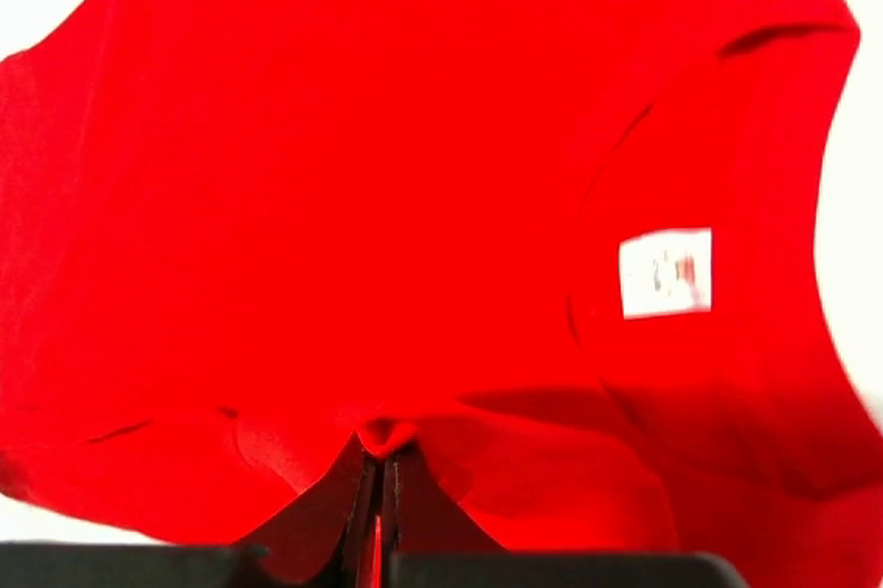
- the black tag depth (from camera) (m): Black tag not visible.
